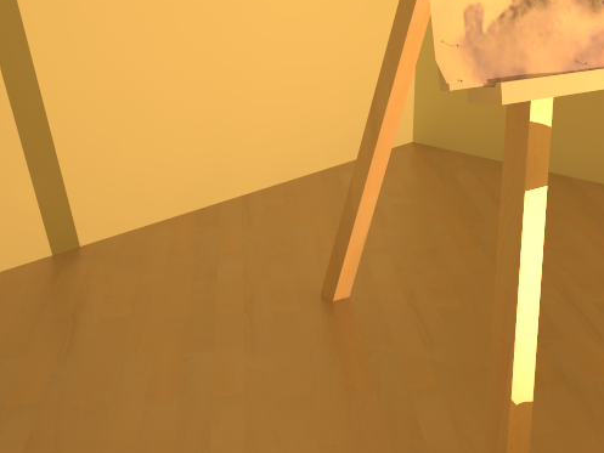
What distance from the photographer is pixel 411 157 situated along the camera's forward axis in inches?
150

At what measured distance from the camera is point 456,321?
2488mm

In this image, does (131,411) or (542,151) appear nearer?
(542,151)

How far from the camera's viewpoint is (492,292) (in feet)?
8.70

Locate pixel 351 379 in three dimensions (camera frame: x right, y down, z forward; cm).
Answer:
(10, 31, 222)

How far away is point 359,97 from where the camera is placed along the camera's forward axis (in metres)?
3.71

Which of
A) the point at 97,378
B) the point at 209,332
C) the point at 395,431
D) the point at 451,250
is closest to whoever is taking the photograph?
the point at 395,431

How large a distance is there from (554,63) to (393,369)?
0.94 metres

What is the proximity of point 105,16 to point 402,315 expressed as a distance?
110 centimetres

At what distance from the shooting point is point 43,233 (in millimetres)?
2854

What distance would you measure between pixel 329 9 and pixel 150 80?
77 centimetres

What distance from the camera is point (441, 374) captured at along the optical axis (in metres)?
2.24

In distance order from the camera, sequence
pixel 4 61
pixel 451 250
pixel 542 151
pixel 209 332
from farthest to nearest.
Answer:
pixel 451 250 → pixel 4 61 → pixel 209 332 → pixel 542 151

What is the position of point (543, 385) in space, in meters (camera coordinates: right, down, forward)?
(0.50, 0.33, 2.19)

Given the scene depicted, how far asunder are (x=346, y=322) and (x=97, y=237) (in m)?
0.85

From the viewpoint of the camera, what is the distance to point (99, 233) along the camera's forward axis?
9.82ft

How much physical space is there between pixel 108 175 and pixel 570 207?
139cm

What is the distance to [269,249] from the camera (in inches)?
116

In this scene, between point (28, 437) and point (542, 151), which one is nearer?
point (542, 151)

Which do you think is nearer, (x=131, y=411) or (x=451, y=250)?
(x=131, y=411)

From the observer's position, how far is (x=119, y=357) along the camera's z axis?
2324 mm

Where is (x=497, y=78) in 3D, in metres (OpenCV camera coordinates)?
(0.27, -0.20, 1.45)

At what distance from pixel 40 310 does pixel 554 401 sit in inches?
47.0
